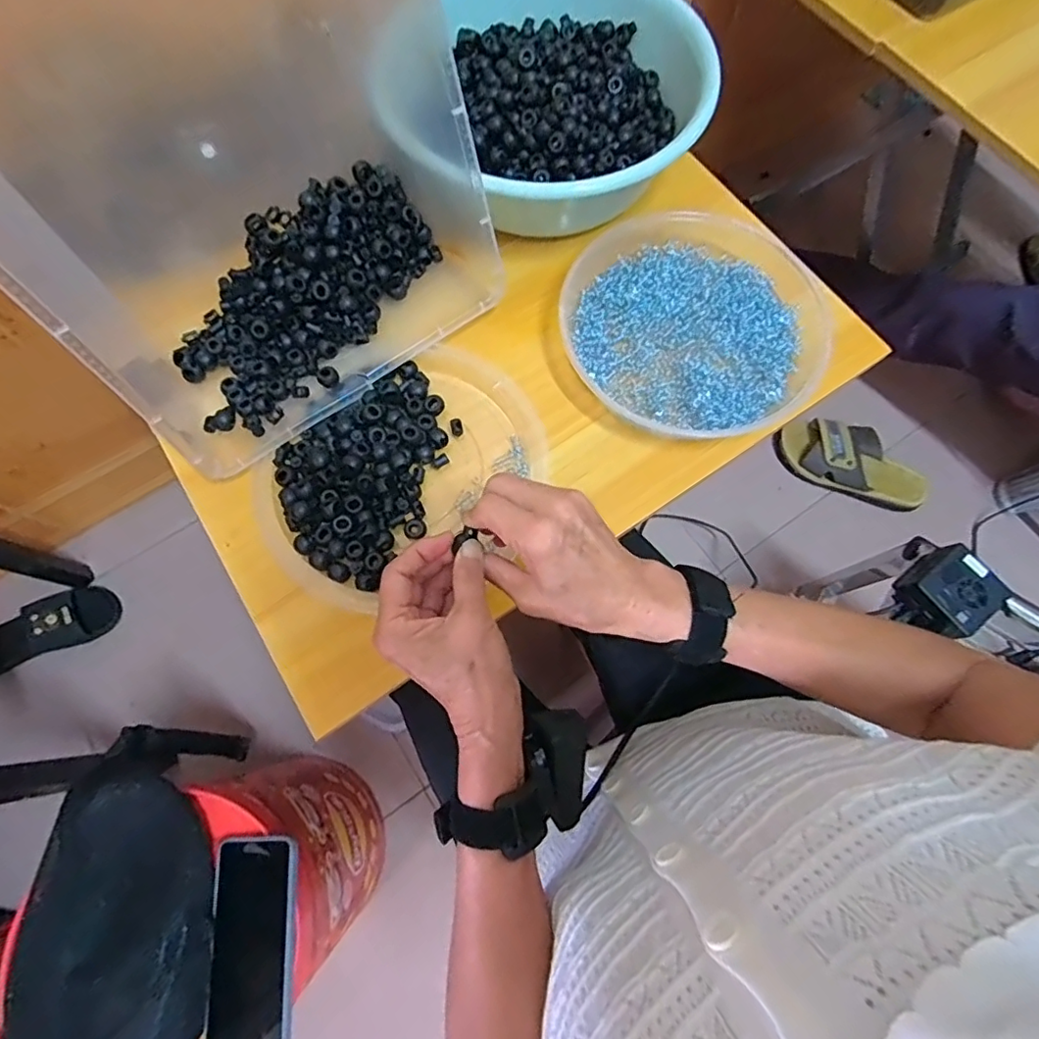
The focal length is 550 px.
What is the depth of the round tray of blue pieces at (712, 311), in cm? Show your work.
Edges: (559, 325), (832, 325)
True size across the view ≈ 24.2 cm
Size in the image = 832 − 559 = 273 px
Distance = focal length × true size ÷ size in the image = 550 × 24.2 ÷ 273 = 48.8 cm
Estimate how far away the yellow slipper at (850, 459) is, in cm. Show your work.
Edges: (773, 435), (928, 487)
True size across the view ≈ 29.1 cm
Size in the image = √((928 − 773)² + (487 − 435)²) = 163 px
Distance = focal length × true size ÷ size in the image = 550 × 29.1 ÷ 163 = 98.2 cm
